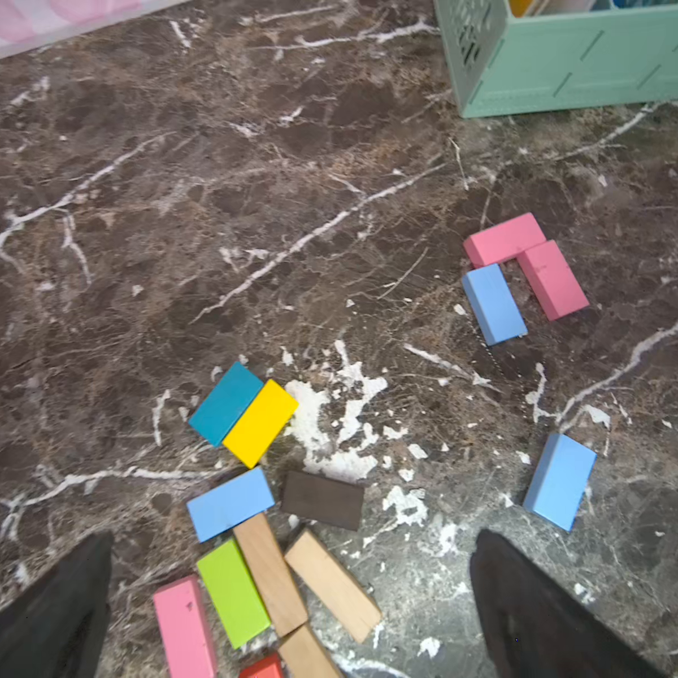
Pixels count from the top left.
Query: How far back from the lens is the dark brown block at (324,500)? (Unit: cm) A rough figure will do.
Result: 28 centimeters.
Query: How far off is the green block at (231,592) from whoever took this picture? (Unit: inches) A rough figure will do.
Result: 11 inches.
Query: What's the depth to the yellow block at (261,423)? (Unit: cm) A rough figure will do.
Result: 30 centimeters.
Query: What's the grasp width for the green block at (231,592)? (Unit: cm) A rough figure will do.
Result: 3 centimeters.
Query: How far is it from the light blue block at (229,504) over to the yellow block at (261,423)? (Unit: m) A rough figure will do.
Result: 0.06 meters.
